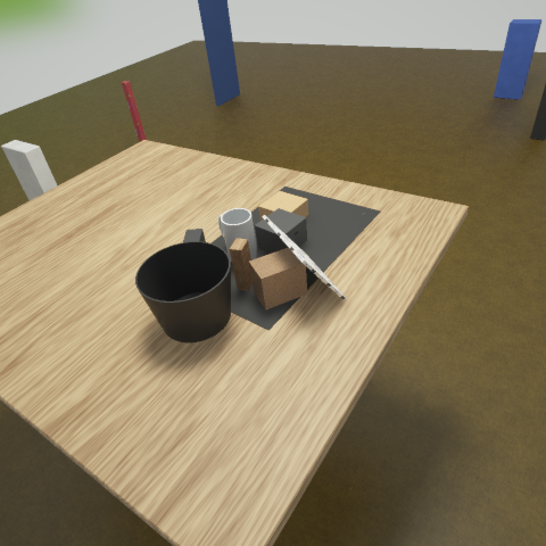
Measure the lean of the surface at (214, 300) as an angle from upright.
~8°
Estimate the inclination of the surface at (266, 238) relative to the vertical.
~0°
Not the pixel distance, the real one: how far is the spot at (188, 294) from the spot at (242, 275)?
~124 mm
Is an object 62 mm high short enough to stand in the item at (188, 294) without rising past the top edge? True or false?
True
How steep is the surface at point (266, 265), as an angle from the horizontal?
~0°
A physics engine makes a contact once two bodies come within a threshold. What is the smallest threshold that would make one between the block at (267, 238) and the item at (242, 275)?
~90 mm
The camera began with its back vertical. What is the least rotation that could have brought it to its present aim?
~39°
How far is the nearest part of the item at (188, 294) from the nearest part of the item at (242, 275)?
~20 mm
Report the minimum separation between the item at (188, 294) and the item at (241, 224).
~86 mm
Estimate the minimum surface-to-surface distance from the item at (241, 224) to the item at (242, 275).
~48 mm
